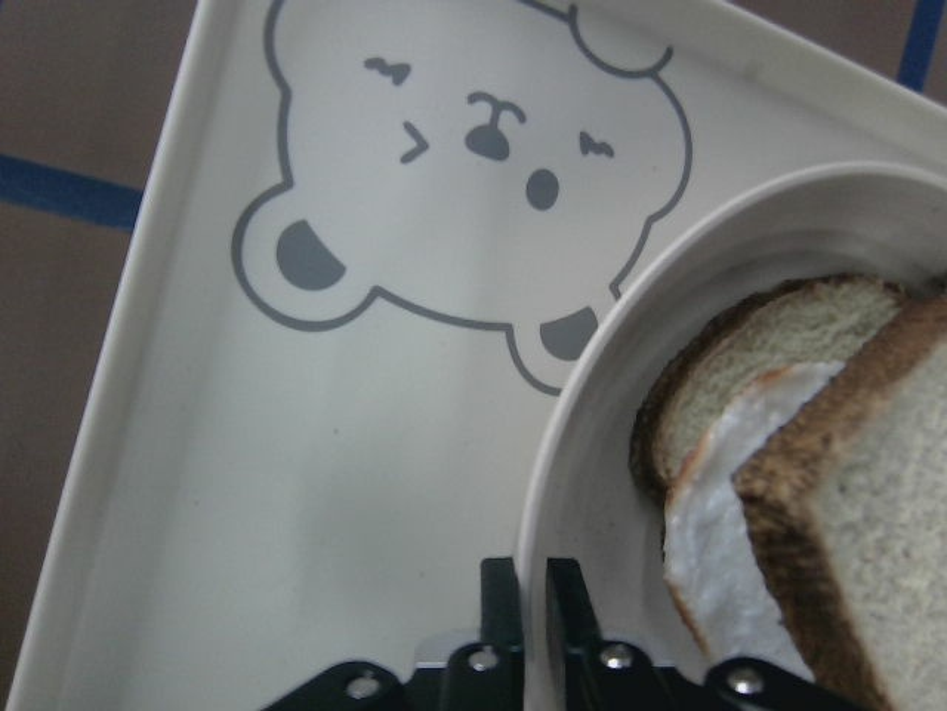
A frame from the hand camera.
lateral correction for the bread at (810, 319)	Right.
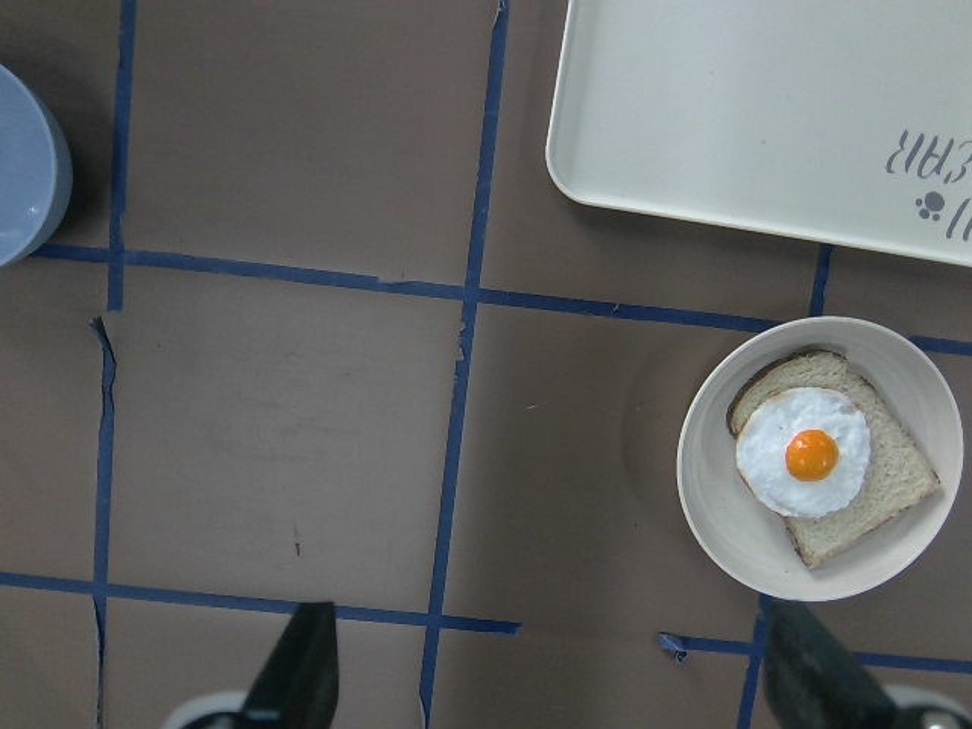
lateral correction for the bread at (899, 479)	Right.
